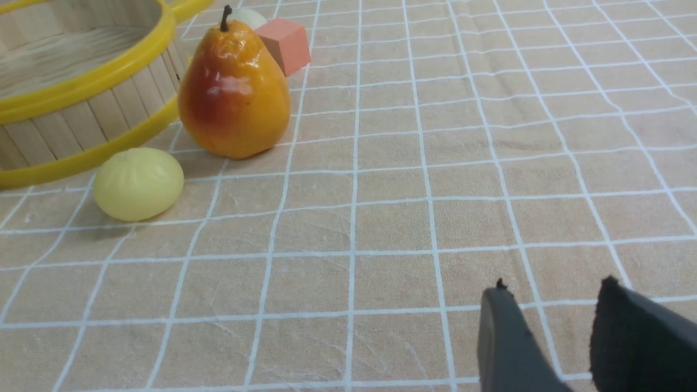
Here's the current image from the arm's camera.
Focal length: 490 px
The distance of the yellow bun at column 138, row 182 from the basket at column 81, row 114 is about 3.5 inches.
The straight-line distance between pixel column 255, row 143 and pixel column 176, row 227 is 3.1 inches.
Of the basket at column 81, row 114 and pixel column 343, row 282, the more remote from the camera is the basket at column 81, row 114.
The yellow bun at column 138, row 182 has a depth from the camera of 12.2 inches.
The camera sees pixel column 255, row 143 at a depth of 13.6 inches.
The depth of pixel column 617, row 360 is 3.9 inches.
